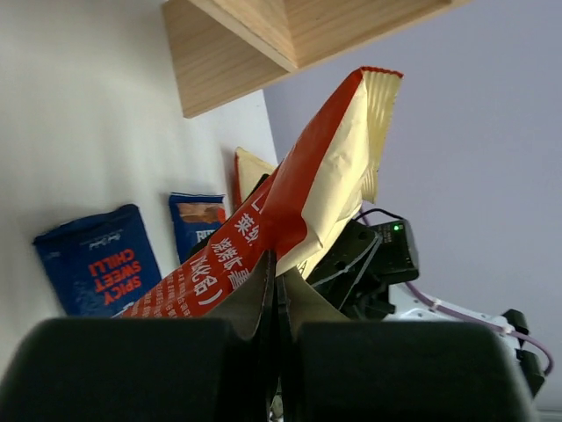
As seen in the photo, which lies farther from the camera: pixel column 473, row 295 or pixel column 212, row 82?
Pixel column 473, row 295 sits farther back.
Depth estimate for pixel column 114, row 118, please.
I'd say 45 cm.
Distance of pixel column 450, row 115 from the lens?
Around 76 cm.
